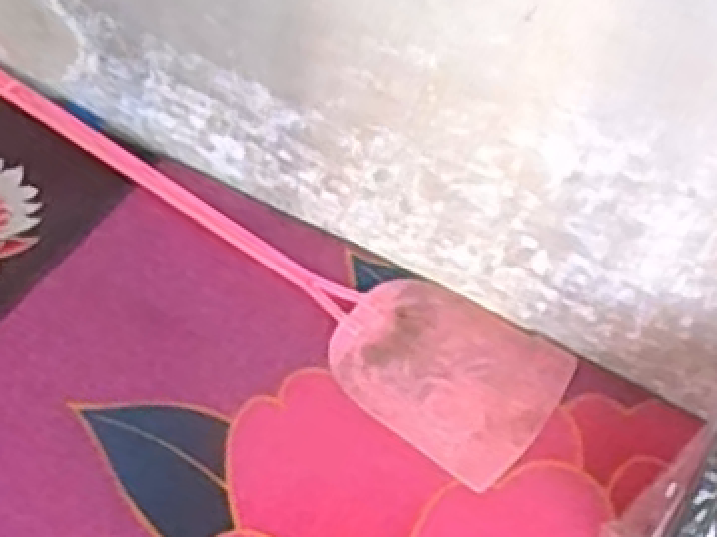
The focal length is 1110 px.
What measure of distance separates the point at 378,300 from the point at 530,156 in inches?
7.54

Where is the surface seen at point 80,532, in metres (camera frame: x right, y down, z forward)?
(-0.190, 0.181, 0.751)

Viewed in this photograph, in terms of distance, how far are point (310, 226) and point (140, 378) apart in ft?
0.679

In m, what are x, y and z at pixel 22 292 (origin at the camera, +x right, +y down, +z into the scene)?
(-0.271, 0.019, 0.883)

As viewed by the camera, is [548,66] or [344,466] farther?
[344,466]

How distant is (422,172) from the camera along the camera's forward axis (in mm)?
839

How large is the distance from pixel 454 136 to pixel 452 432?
0.217m

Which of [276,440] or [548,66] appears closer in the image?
[548,66]

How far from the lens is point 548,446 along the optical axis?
2.722ft

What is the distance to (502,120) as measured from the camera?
76.1 centimetres

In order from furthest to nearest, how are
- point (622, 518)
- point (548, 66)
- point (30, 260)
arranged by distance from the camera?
point (30, 260), point (622, 518), point (548, 66)

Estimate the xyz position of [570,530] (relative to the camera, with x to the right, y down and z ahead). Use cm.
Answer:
(14.7, 18.2, 78.5)

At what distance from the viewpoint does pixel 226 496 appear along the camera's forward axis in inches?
30.34

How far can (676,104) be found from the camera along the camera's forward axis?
2.240 ft

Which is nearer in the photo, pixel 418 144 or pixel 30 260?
pixel 418 144

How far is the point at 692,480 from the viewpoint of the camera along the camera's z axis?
0.767m

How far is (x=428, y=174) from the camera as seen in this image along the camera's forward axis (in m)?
0.836

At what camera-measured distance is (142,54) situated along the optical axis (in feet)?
2.992

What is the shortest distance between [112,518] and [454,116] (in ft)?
1.200

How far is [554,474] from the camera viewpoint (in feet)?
2.674

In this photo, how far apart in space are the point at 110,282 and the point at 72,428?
13.9 cm

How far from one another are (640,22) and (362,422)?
345mm

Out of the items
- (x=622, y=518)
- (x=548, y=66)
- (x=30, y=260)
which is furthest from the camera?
(x=30, y=260)
